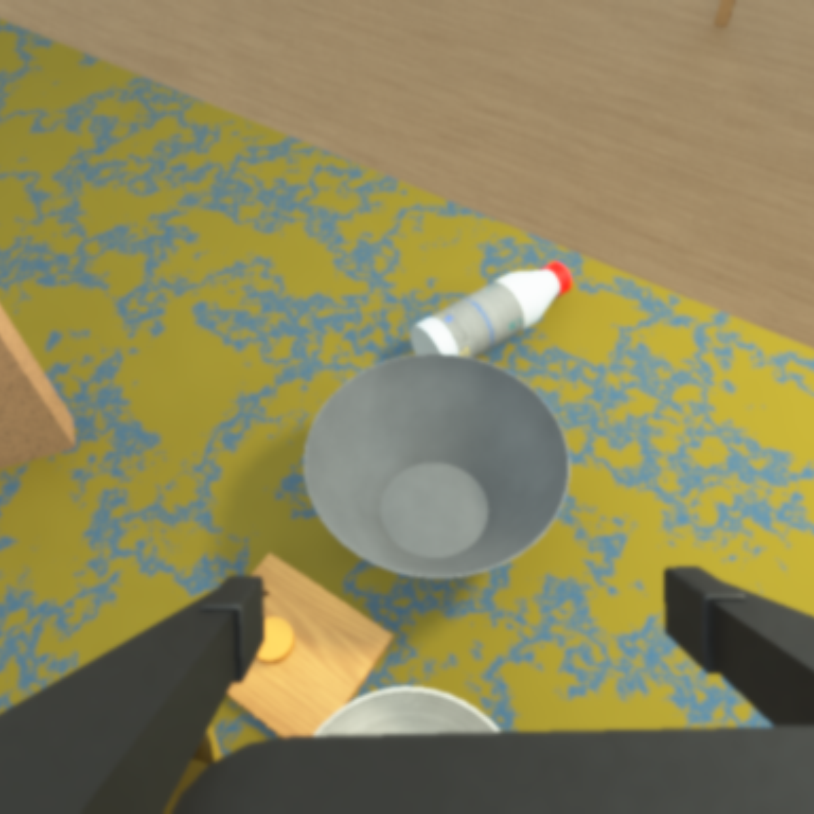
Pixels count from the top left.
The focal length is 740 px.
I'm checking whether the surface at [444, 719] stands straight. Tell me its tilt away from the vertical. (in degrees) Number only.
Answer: 27
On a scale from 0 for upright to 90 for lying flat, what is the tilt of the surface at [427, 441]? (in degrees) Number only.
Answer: 38
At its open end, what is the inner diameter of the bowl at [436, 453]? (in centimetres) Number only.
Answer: 18
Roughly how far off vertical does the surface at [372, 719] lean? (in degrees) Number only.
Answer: 27
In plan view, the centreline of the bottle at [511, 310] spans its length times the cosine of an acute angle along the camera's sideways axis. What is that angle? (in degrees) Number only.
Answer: 36
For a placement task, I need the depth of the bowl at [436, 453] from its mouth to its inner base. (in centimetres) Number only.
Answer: 8
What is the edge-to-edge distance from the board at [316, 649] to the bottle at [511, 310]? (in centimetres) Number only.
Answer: 21
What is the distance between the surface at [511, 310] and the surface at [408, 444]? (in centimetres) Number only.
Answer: 15
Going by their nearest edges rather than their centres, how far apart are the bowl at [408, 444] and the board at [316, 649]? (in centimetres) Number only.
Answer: 4
